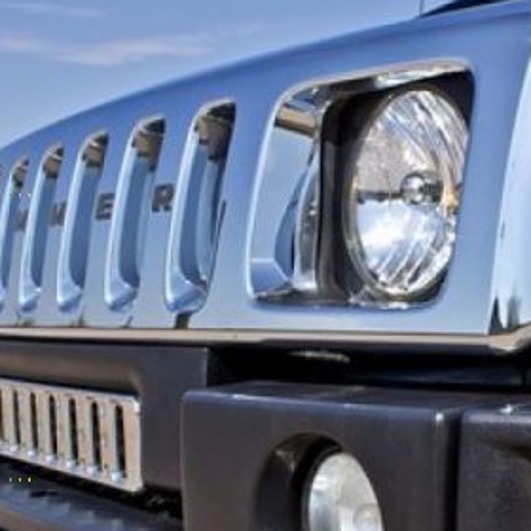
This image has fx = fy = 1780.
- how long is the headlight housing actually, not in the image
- That's around 0.17 metres.
